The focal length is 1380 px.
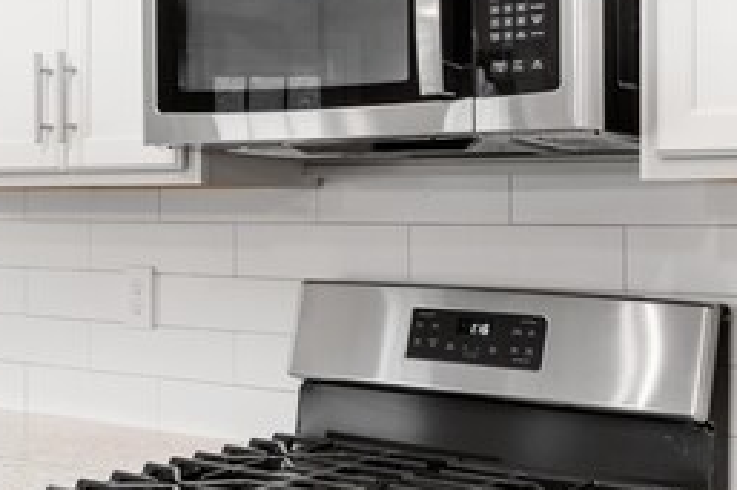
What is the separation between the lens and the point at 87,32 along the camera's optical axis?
2.35 meters

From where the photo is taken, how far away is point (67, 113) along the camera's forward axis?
2.37m

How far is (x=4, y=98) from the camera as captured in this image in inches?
97.5

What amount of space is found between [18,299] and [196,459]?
914mm

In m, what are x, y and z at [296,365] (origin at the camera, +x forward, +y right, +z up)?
(2.33, -0.12, -0.20)

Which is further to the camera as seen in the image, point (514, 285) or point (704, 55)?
point (514, 285)

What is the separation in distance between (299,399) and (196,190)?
468 mm

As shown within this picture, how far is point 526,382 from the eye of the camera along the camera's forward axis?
2.04m

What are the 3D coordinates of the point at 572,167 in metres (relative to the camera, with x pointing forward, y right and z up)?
(2.10, 0.31, 0.12)

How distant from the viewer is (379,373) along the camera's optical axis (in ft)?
7.27

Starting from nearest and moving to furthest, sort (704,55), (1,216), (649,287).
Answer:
(704,55) < (649,287) < (1,216)

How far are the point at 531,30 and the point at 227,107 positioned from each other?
52cm

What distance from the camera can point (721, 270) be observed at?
77.1 inches

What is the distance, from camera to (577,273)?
82.4 inches

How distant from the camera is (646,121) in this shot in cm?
172

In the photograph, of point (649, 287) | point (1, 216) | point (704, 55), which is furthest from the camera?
point (1, 216)

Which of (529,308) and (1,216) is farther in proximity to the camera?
(1,216)

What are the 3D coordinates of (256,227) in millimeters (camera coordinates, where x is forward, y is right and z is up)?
(2503, -201, 31)

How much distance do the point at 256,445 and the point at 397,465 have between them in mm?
287

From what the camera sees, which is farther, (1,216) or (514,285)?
(1,216)

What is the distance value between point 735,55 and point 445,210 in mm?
698

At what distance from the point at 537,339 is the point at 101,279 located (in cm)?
105

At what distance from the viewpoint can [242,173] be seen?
90.7 inches
